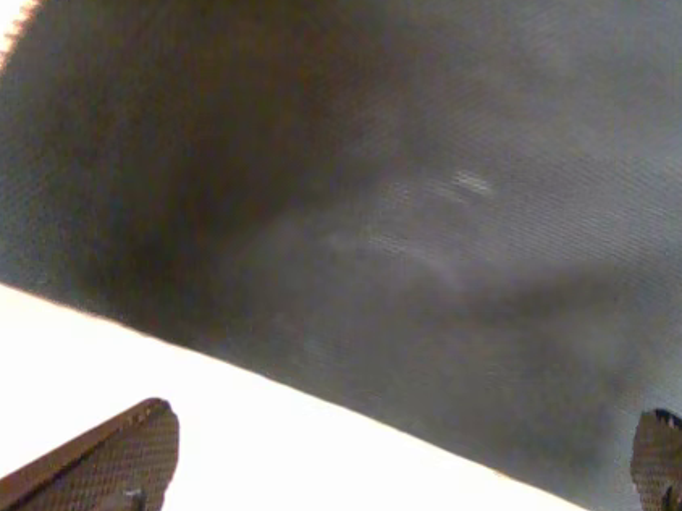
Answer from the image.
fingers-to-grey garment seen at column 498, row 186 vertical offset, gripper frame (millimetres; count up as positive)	+39
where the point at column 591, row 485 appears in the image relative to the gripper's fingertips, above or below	below
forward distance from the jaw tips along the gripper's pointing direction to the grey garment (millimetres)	22
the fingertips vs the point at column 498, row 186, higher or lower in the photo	lower
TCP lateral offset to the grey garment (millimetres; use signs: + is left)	-17
